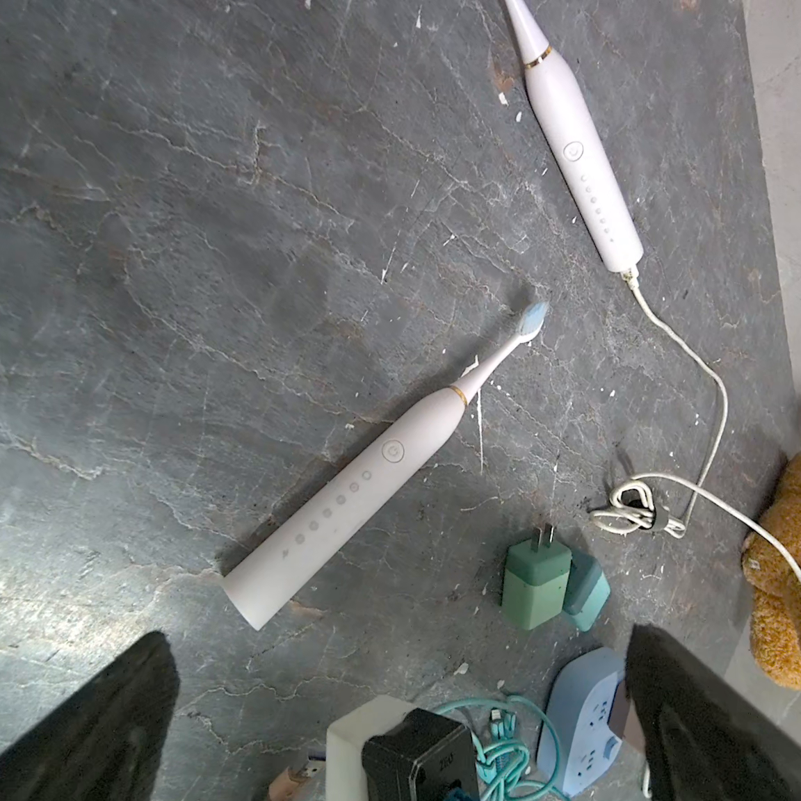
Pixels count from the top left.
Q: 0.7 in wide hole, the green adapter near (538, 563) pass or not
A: No
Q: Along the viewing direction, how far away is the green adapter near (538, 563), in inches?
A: 11.8
